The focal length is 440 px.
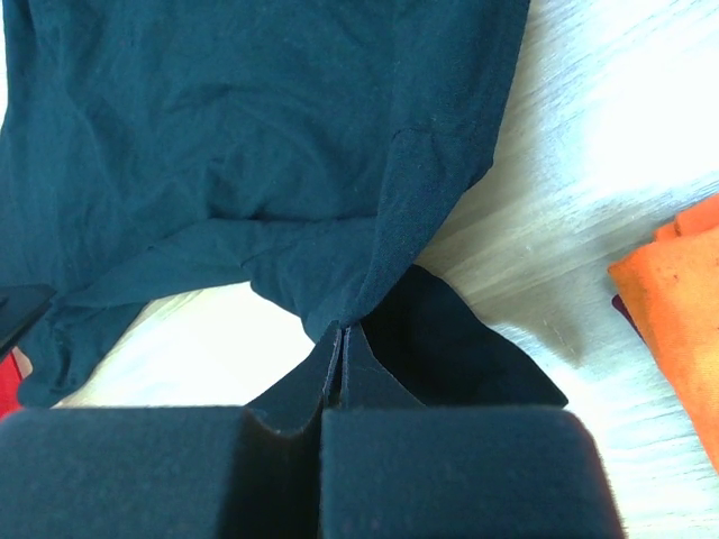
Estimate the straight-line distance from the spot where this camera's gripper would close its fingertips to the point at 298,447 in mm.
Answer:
102

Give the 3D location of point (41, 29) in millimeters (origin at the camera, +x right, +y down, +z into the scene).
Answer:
(-290, -219, 394)

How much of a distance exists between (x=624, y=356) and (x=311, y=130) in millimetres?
218

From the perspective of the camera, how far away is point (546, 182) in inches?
8.68

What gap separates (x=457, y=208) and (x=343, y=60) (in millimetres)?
114

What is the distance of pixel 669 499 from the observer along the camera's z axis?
0.215 m

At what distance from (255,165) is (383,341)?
0.521 feet

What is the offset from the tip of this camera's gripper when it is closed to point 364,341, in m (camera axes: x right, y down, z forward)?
(0.007, 0.000, -0.024)

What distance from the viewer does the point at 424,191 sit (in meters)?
0.210

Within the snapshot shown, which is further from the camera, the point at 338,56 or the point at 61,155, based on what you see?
the point at 61,155

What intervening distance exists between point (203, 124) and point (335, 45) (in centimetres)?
11.9

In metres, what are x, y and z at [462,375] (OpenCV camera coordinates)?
(0.049, 0.051, 0.216)

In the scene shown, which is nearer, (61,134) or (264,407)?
(264,407)

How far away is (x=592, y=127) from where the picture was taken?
8.14 inches

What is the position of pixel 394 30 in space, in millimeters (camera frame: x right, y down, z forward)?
(18, -135, 245)

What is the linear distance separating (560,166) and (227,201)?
0.221 metres

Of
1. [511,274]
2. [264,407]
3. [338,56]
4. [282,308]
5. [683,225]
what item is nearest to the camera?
[264,407]

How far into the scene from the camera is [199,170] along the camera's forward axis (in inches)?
12.86

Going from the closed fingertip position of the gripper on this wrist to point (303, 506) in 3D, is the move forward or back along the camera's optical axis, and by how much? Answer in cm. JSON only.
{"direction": "back", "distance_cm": 8.7}

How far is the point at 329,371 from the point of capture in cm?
10.1

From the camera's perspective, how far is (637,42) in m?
0.193

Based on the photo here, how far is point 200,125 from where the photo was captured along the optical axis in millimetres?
323

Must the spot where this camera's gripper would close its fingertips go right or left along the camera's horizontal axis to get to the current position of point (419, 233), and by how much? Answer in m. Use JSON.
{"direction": "right", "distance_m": 0.033}

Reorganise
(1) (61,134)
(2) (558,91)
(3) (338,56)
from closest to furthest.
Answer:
(2) (558,91) < (3) (338,56) < (1) (61,134)

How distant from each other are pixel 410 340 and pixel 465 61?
0.460ft

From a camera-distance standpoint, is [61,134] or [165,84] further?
[61,134]

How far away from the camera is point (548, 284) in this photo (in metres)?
0.228
